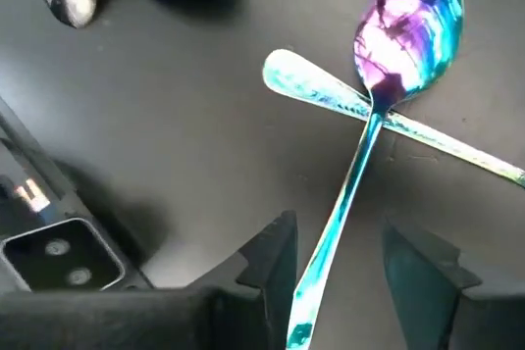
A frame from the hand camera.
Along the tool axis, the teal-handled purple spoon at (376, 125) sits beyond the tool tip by 5.8 centimetres.
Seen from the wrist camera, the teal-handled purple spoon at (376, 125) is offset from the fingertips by 2.1 centimetres to the right.
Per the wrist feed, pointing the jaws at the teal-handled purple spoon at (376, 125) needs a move up.
